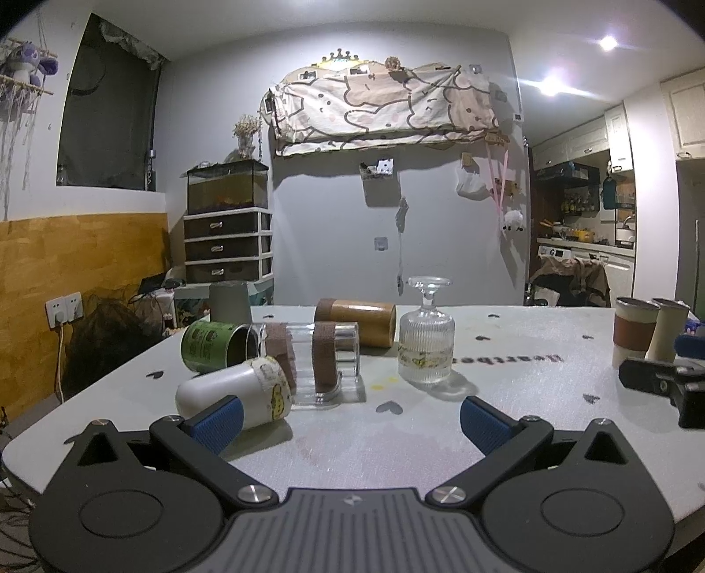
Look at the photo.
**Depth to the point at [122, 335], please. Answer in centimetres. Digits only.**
83.8

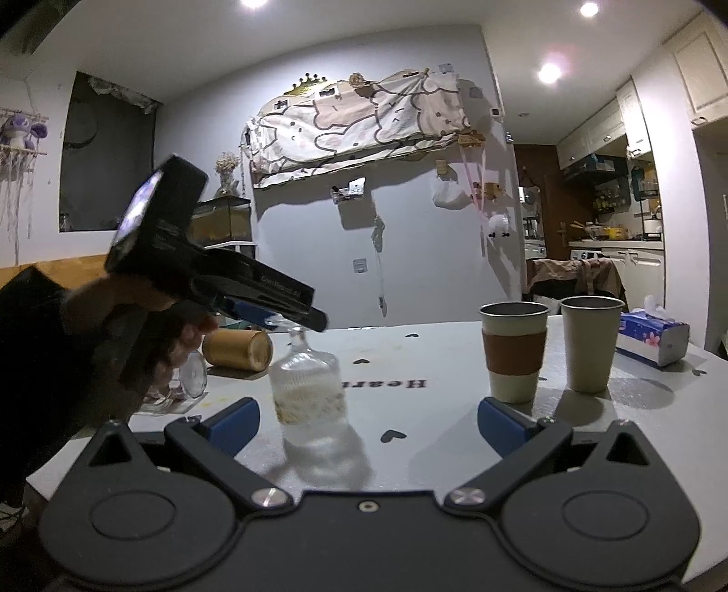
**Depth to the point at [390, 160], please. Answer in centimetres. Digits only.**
128.0

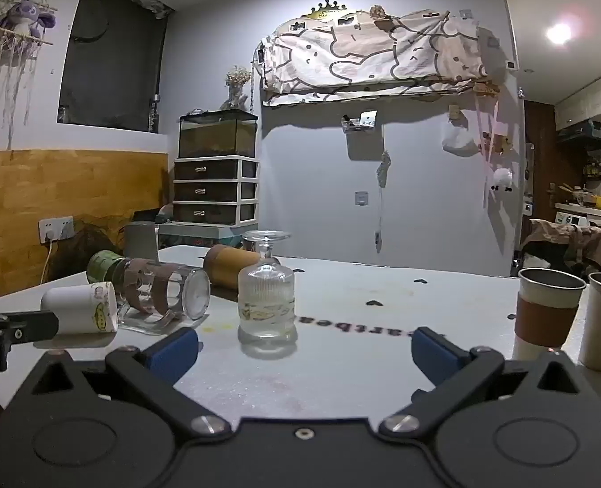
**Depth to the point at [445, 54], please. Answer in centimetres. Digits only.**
107.2

